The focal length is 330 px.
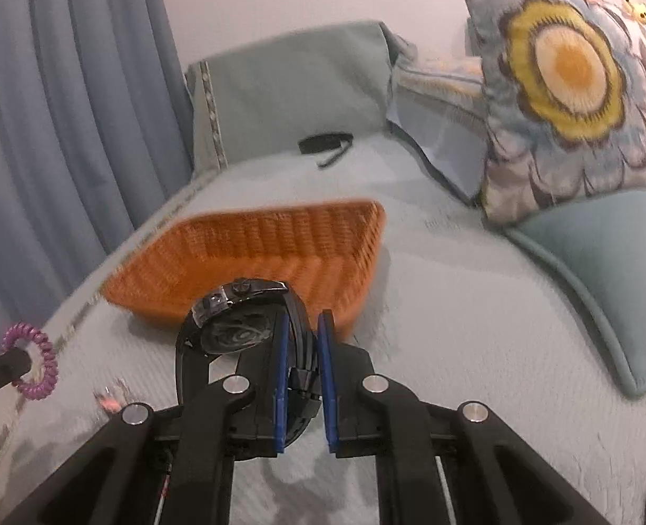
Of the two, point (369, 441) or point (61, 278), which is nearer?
point (369, 441)

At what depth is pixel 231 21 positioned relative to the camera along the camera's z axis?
1.033m

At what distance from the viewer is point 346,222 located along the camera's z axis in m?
0.366

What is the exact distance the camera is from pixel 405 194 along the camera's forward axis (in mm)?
549

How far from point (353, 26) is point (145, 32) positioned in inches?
31.42

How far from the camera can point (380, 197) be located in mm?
546

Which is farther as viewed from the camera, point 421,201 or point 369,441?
point 421,201

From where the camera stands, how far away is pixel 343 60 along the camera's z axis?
0.998 meters

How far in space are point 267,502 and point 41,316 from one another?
25.04 inches

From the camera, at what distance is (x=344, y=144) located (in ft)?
3.305

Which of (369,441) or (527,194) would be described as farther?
(527,194)

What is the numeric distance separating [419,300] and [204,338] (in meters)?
0.229

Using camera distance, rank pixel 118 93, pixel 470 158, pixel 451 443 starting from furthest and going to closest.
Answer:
pixel 118 93 > pixel 470 158 > pixel 451 443

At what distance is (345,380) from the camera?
8.5cm

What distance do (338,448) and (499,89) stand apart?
0.395 metres

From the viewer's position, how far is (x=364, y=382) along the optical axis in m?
0.082

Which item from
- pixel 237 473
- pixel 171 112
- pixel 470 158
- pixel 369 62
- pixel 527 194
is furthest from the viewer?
pixel 171 112

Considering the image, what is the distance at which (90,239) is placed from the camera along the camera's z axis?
0.650 metres

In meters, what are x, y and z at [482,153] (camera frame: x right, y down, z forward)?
(0.245, -0.162, 0.432)

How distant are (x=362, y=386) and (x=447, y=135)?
601 millimetres

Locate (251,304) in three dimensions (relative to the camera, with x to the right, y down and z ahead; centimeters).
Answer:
(-2.8, 1.7, 12.3)

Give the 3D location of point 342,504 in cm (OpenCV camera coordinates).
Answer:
(1.4, 14.9, 15.8)

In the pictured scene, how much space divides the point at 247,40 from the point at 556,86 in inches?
48.79
